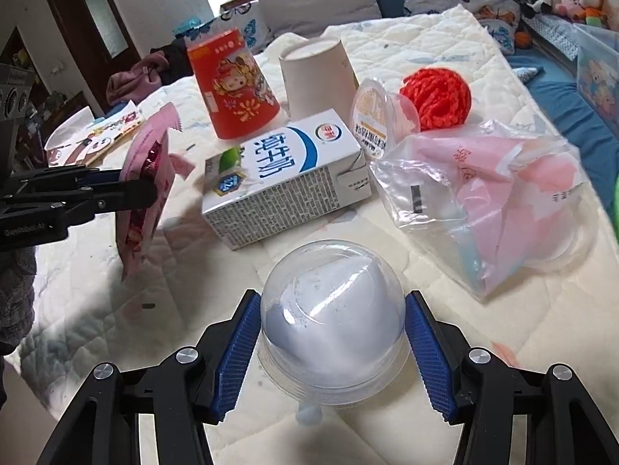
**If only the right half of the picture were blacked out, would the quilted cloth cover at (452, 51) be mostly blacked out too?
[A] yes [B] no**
[A] yes

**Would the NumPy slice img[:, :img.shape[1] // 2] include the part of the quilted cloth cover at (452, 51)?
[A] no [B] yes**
[A] no

